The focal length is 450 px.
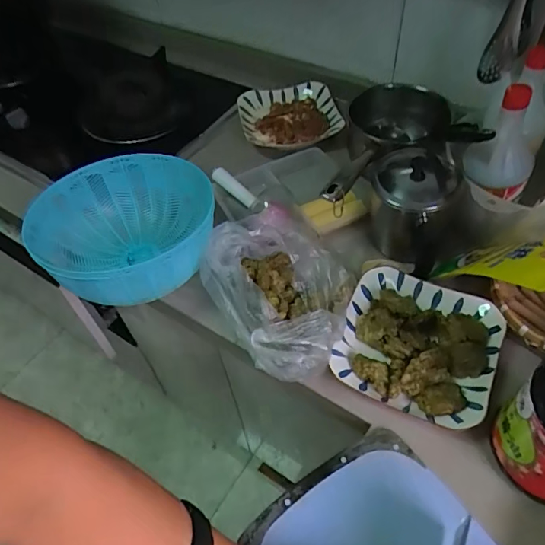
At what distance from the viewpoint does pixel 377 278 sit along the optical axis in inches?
24.46

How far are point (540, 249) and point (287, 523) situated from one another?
0.41 metres

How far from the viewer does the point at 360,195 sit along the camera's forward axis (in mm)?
720

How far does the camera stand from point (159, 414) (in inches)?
59.53

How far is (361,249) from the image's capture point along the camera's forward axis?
2.338 feet

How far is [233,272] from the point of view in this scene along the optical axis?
0.57m

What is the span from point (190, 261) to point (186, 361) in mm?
543

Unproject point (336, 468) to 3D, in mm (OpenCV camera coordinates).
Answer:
(70, 212, 489)

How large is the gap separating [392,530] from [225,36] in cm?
95.0

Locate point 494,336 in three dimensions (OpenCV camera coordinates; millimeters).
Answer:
(272, 78, 553)

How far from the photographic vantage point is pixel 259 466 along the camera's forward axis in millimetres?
1243

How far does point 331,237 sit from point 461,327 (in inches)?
9.88

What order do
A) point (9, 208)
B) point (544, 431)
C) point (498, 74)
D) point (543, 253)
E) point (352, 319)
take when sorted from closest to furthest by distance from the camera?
1. point (544, 431)
2. point (543, 253)
3. point (352, 319)
4. point (498, 74)
5. point (9, 208)

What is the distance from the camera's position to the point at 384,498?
0.47 metres

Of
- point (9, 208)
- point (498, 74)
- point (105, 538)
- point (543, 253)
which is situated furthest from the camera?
point (9, 208)

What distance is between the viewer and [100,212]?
0.70 m

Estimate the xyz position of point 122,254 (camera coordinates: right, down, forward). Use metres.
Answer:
(-0.228, -0.027, 0.687)

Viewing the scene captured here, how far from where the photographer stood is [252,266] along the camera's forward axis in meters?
0.62

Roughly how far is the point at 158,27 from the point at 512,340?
889 mm

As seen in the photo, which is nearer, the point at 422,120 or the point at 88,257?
the point at 88,257

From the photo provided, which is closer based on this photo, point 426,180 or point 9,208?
point 426,180

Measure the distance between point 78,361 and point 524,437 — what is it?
1421 millimetres

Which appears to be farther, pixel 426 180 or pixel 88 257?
pixel 88 257
